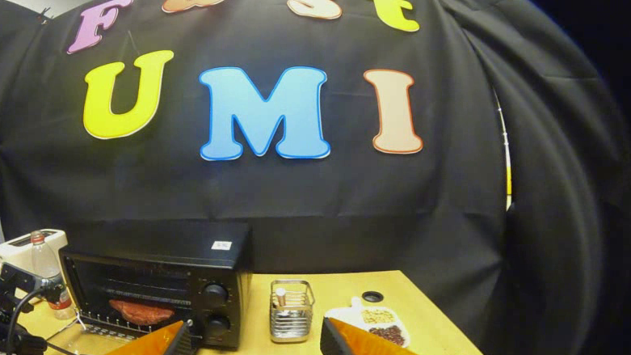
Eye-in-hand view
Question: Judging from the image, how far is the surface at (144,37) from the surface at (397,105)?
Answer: My estimate is 81.4 cm.

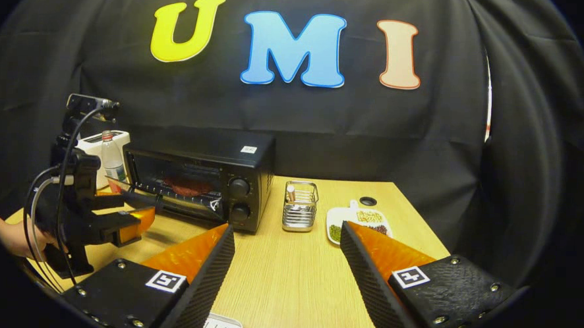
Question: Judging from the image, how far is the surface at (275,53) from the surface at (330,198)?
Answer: My estimate is 53.4 cm.

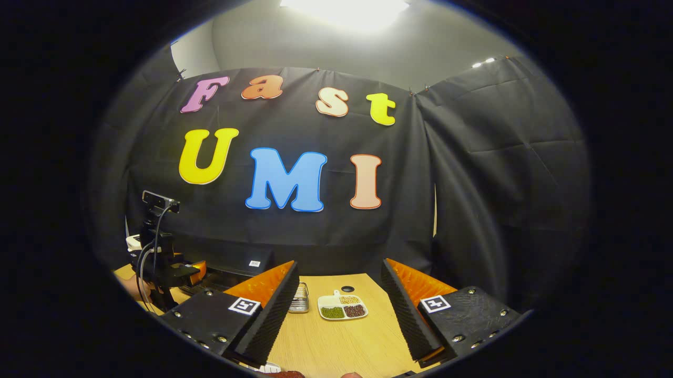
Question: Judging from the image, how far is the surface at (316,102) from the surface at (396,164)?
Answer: My estimate is 56.4 cm.

